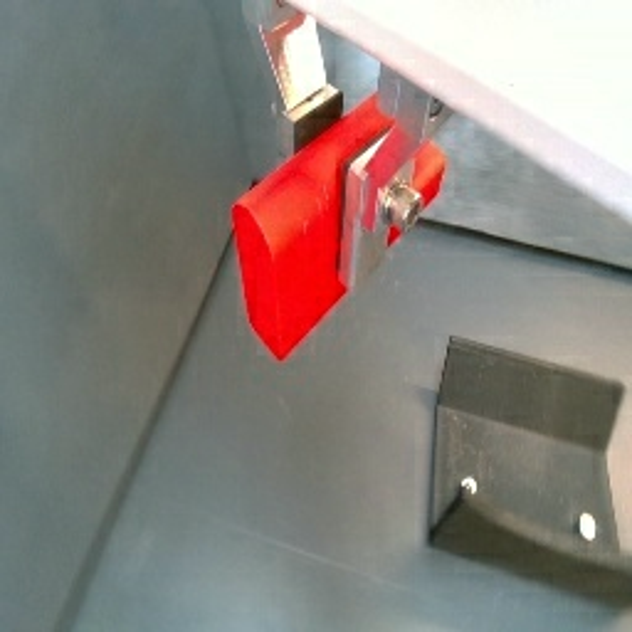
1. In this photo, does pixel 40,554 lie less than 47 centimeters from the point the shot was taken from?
yes
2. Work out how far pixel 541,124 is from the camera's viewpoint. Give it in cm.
6.1 centimeters
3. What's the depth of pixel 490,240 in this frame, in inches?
14.9 inches
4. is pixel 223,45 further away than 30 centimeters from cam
yes
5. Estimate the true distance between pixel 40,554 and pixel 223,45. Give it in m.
0.365 meters
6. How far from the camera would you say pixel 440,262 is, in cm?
36.6 centimeters
